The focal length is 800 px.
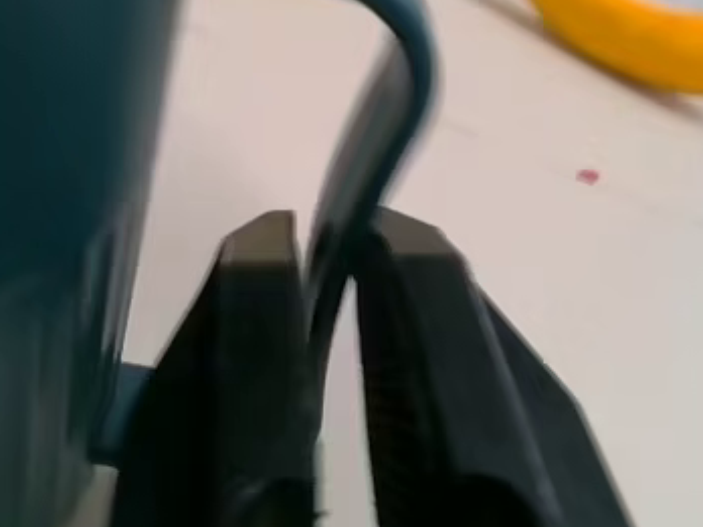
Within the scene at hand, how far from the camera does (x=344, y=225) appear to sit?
82mm

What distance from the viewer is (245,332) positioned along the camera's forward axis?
0.220ft

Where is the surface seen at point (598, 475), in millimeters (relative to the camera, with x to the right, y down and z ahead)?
(19, 16, 66)

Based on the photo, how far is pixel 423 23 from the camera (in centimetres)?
7.1

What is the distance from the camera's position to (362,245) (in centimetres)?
8.4

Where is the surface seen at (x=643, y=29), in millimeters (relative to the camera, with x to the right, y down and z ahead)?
(135, -109, 376)

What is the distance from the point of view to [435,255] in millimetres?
78

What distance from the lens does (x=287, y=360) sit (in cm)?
6.5

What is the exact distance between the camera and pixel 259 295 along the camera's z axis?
0.233 ft

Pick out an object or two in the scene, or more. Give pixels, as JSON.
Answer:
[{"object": "handle", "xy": [366, 101]}]

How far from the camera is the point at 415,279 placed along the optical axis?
7.4 cm

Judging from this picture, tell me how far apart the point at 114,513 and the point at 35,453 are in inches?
1.29
